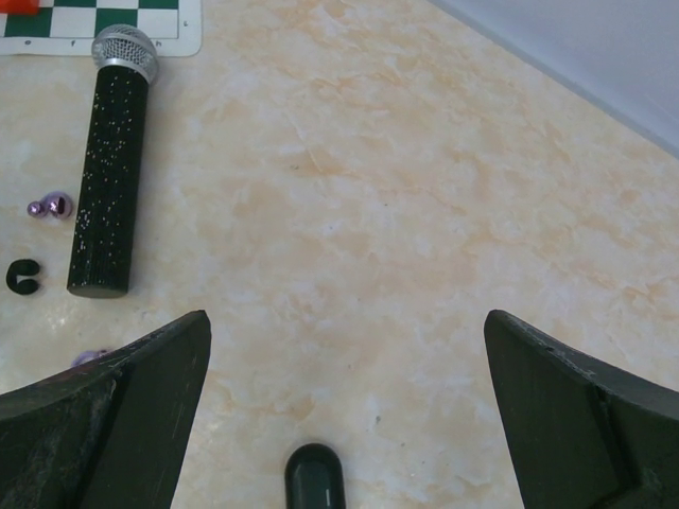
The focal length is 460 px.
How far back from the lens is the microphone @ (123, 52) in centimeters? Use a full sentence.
Seen from the camera, the microphone @ (123, 52) lies at a depth of 37.0 centimeters.
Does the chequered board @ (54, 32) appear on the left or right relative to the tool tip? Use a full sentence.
In this image, the chequered board @ (54, 32) sits on the gripper's left.
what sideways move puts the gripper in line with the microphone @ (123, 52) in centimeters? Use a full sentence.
To line the gripper up with the microphone @ (123, 52), it needs to move 18.7 centimeters to the left.
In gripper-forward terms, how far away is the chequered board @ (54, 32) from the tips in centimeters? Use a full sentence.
Moving straight along its axis, the tool tip reaches the level of the chequered board @ (54, 32) after 34.7 centimeters.
